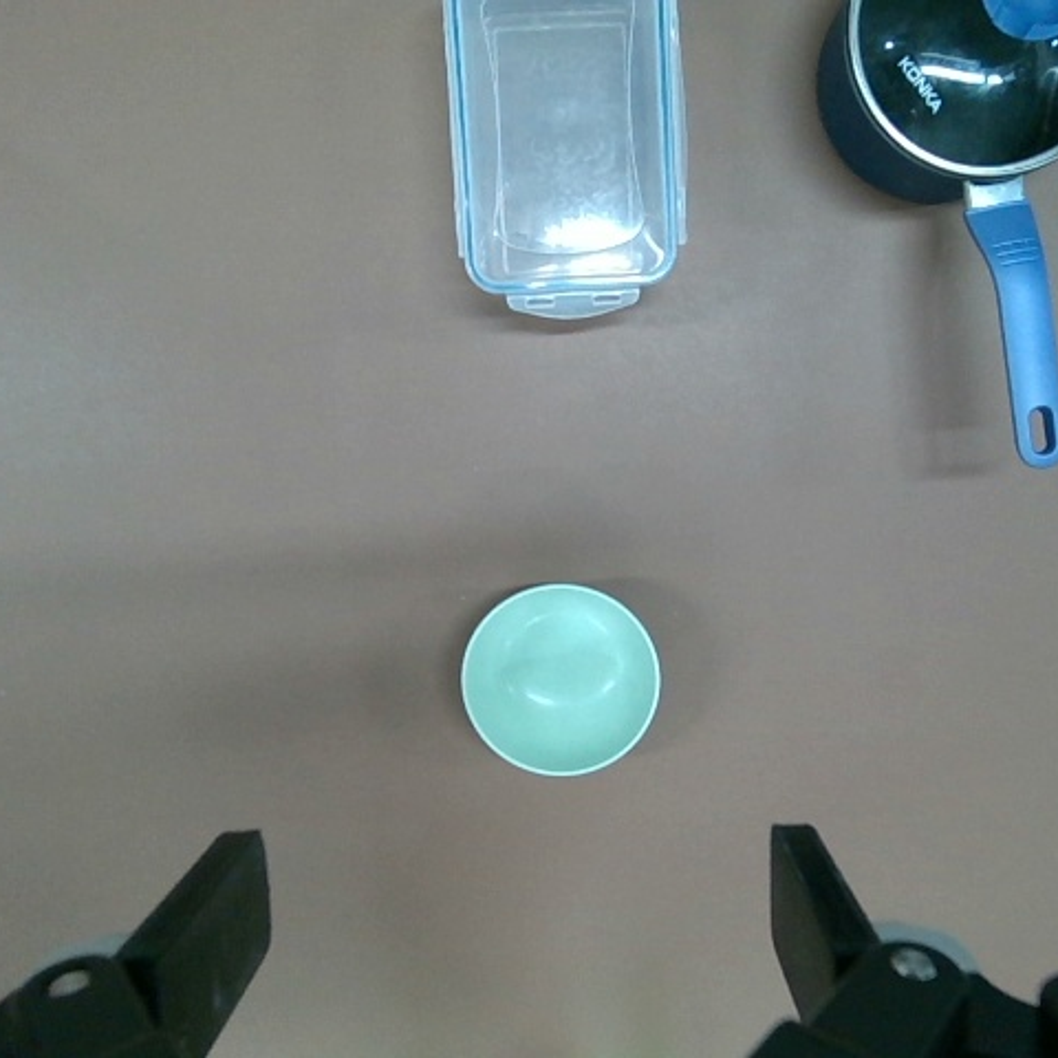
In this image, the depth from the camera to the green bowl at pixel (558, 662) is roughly 62.4 cm.
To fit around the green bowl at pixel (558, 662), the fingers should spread 13.8 cm.
